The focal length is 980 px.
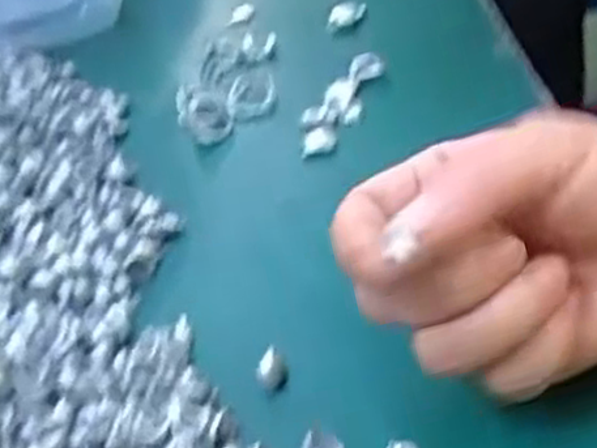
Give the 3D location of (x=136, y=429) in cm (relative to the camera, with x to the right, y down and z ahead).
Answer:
(-5.0, 6.4, 31.1)

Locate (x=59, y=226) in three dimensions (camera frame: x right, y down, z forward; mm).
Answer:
(-91, 1, 384)

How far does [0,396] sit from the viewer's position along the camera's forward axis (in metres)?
0.32

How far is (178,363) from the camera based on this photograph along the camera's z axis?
13.31 inches

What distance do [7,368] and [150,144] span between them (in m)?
0.14

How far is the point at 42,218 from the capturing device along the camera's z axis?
1.246ft

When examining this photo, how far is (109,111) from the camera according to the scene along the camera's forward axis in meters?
0.45

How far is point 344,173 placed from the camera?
0.41 metres

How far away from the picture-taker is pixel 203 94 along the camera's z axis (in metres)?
0.44

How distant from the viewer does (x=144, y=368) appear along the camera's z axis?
1.092ft

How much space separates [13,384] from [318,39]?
232 mm

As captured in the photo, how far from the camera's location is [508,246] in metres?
0.27

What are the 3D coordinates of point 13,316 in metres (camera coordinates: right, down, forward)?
(-0.097, 0.032, 0.345)

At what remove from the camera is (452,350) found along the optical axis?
270mm
